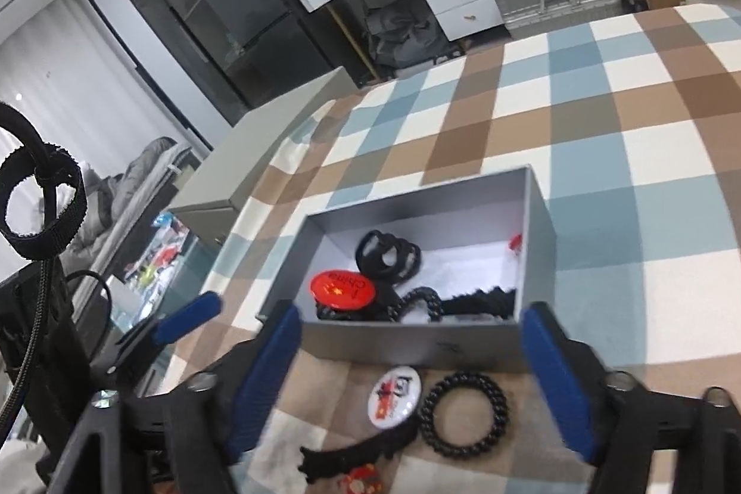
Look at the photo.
From where the camera stands, is the small red charm or the white badge seen at (x=395, y=394) closer? Answer: The small red charm
Would you mind estimating how wide the red badge seen at (x=342, y=288) is? Measure in m. No need to be exact. Answer: Approx. 0.04 m
I want to know how far the grey box is from the camera. Measure in m. No need to be exact. Answer: Approx. 0.18 m
So which is further, the black hair clip or the checked tablecloth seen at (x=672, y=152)? Answer: The checked tablecloth
